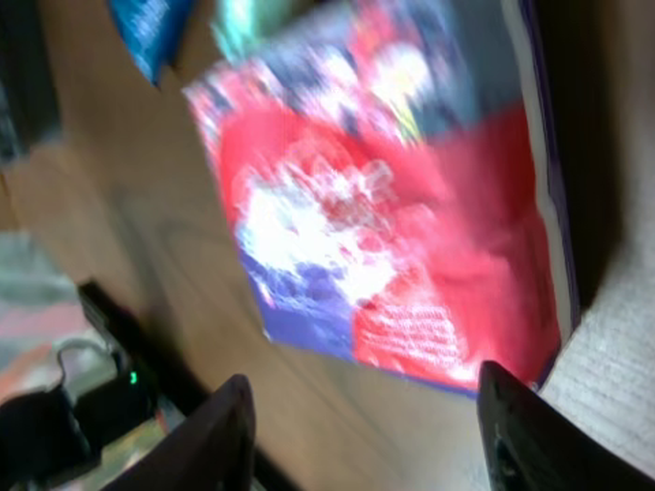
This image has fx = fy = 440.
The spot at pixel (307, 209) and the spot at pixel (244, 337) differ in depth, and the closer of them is the spot at pixel (307, 209).
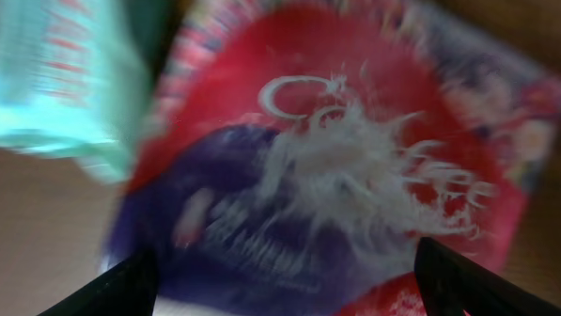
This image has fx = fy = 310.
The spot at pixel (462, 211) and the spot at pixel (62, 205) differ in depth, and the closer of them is the spot at pixel (462, 211).
